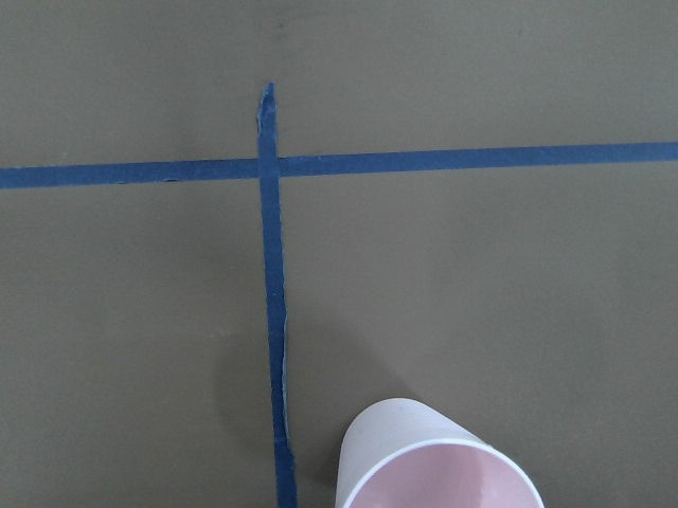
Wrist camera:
<question>How far does the camera sit from the spot at column 559, row 197?</question>
<answer>10.3 inches</answer>
<question>The spot at column 607, row 384 — depth?</question>
<answer>10.4 inches</answer>
<question>what is distance of the spot at column 191, row 434 to the camera</question>
<answer>9.7 inches</answer>
<question>In this picture, how far from the camera is the spot at column 354, row 382?</question>
<answer>10.0 inches</answer>
<question>Between the spot at column 546, row 323 and the spot at column 559, row 197, how far is it?</question>
<answer>2.6 inches</answer>
